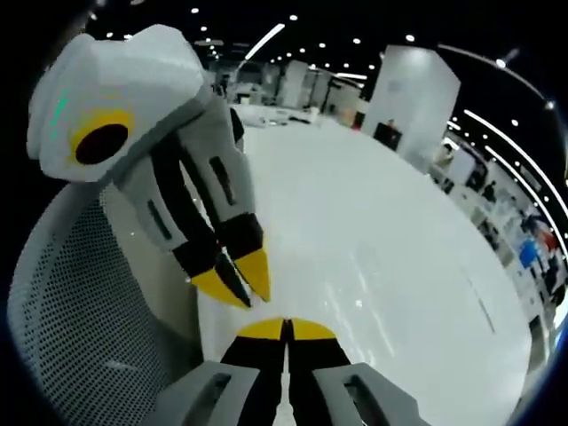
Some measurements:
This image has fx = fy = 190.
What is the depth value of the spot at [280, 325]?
About 94 mm.
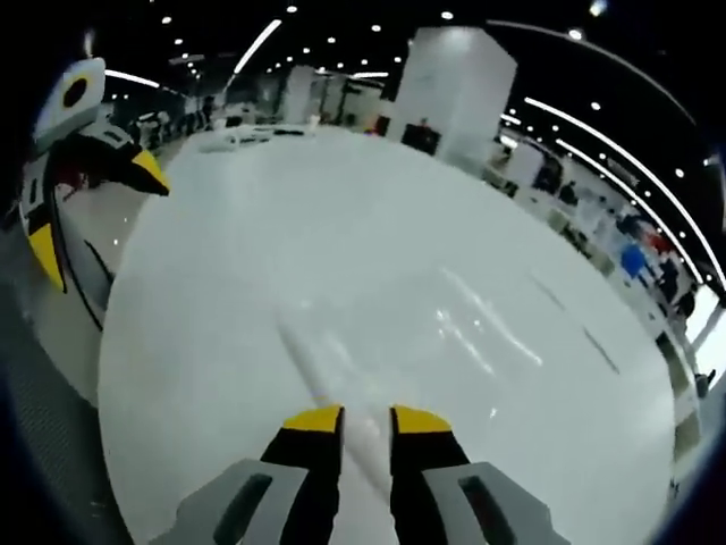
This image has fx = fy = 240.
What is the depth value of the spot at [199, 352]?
About 137 mm.
